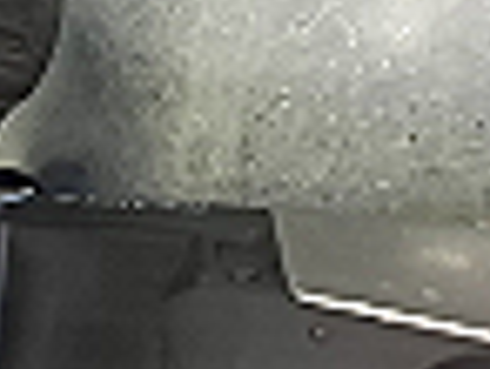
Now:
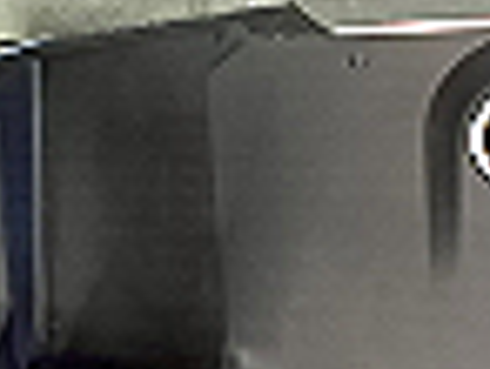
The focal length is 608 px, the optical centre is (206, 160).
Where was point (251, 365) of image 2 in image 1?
out of view
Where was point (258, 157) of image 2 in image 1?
out of view
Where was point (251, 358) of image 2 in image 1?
out of view
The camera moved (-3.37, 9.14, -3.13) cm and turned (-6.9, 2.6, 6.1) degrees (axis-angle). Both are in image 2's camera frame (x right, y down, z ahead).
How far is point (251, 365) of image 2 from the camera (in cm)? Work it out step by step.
Same point in image 1: out of view, so can't triangulate
Estimated depth ≈ 36.0 cm
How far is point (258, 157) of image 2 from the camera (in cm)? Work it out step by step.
Same point in image 1: out of view, so can't triangulate
Estimated depth ≈ 34.4 cm
